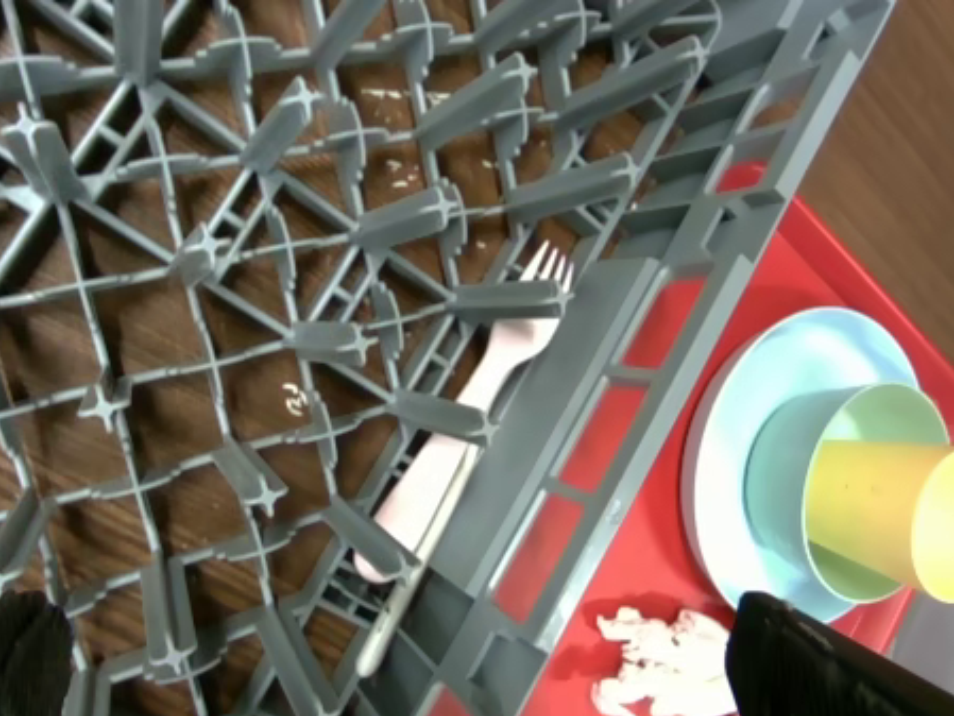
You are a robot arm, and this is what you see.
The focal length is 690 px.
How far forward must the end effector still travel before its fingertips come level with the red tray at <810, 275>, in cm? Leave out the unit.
31.4

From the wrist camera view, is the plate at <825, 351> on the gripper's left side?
No.

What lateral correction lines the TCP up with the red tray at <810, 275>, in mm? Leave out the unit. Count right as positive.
239

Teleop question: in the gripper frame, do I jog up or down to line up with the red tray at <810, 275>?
down

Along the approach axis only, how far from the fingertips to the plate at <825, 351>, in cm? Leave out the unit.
29.6

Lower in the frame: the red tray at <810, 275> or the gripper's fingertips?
The gripper's fingertips.

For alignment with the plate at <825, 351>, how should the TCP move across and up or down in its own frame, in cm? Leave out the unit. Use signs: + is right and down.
[24.9, 8.6]

